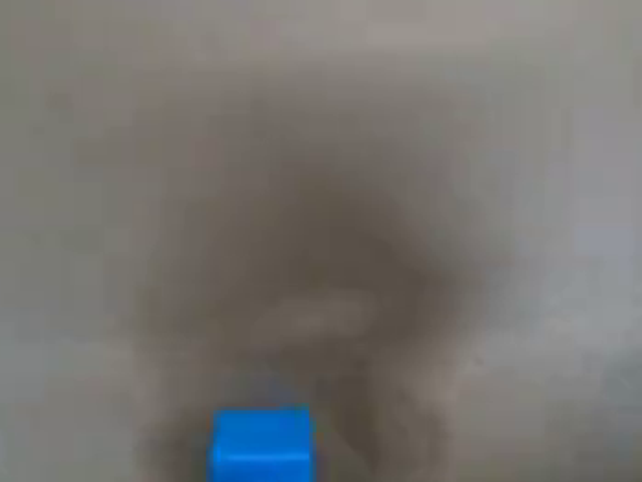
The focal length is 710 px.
**Question:** From the camera, how far is point (527, 389)? In m, please. Leave out the unit.
**Answer:** 0.150

**Question:** Along the viewing direction, how far away is point (576, 295)? In m, please. Leave out the unit.
**Answer:** 0.145

**Question:** the camera and point (539, 367) more than 0.4 meters apart?
**Answer:** No

**Question:** How far does point (171, 54) lie from the point of view of this shot? In m, please. Leave out the unit.
**Answer:** 0.129

**Question:** How far is point (199, 383) from me, looking through this camera? In m, please. Leave out the unit.
**Answer:** 0.147

